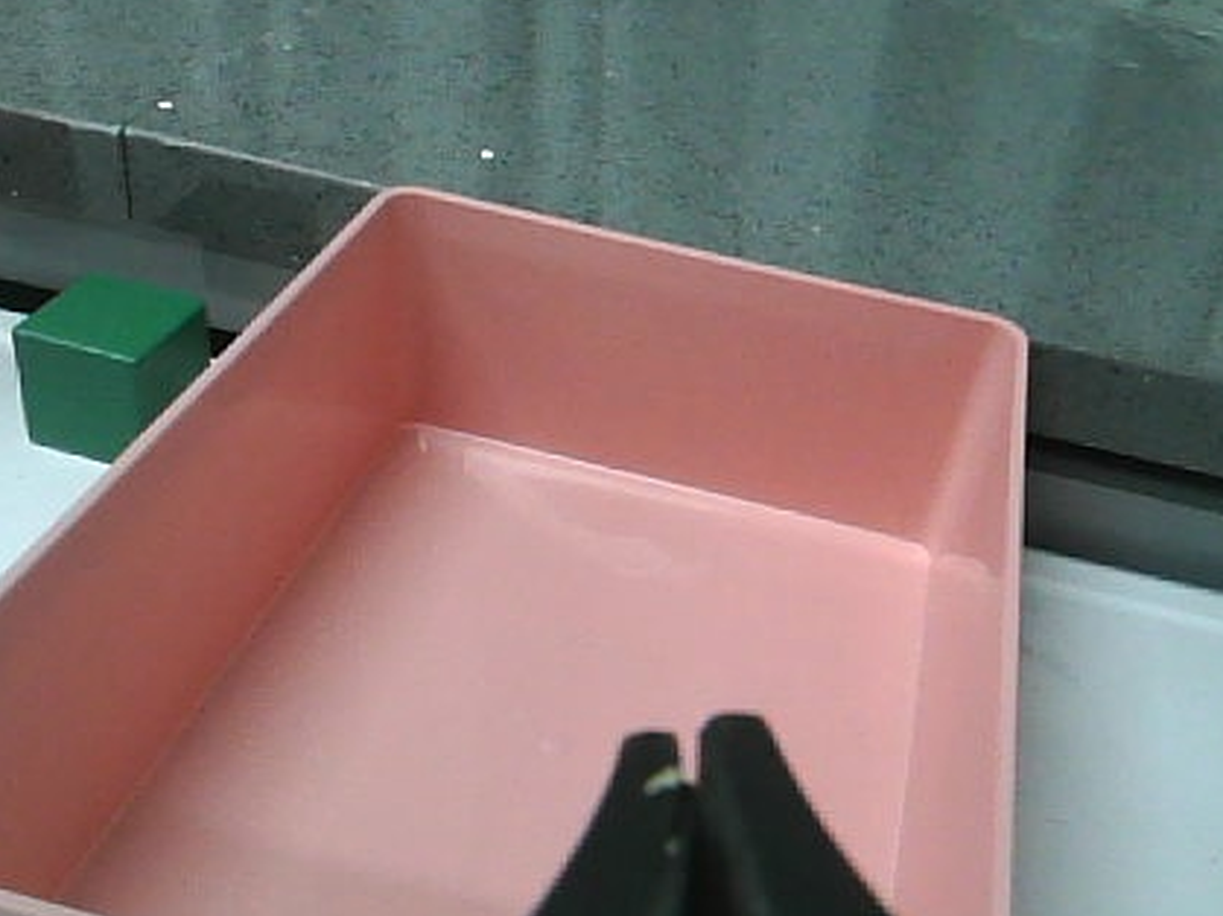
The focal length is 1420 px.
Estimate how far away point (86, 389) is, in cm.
52.2
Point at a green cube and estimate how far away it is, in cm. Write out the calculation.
Location: (115, 345)
Edges: (30, 427), (168, 289)
Span in the image = √((168 - 30)² + (427 - 289)²) = 195 px
Actual span ≈ 7.1 cm
Distance from the camera = focal length × actual span / span in the image = 1420 × 7.1 / 195 = 51.7 cm
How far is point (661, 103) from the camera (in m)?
0.657
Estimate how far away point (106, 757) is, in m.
0.388
